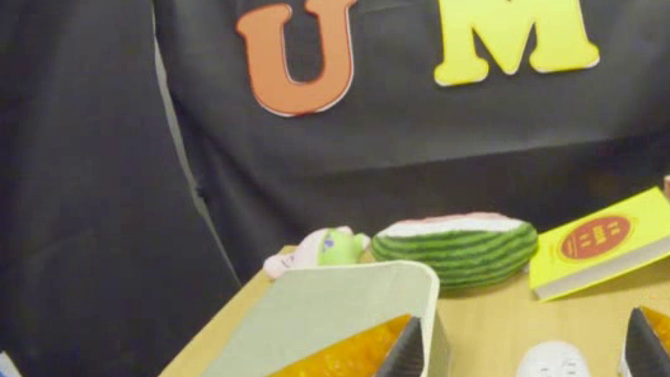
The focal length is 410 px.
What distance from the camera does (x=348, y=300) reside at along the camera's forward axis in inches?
20.84

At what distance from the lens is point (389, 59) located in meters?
0.839

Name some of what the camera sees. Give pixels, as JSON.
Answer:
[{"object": "storage box", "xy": [329, 317]}]

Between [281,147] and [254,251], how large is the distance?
38.7 centimetres

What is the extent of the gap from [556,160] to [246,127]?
2.533ft

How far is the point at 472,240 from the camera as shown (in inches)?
25.01

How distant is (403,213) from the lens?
94.4 cm

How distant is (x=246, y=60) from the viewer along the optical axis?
101.5 centimetres

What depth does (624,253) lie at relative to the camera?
1.605ft

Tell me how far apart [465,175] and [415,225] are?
0.663 ft

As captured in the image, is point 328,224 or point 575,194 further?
point 328,224

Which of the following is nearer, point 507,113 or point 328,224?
point 507,113

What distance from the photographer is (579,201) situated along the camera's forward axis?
74.8 cm

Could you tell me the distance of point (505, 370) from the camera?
495mm

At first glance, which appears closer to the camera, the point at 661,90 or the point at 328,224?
the point at 661,90

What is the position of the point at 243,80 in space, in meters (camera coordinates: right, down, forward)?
(-0.262, -0.303, 1.033)

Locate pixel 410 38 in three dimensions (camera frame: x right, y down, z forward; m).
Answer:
(0.140, -0.360, 0.804)

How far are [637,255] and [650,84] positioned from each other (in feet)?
1.367
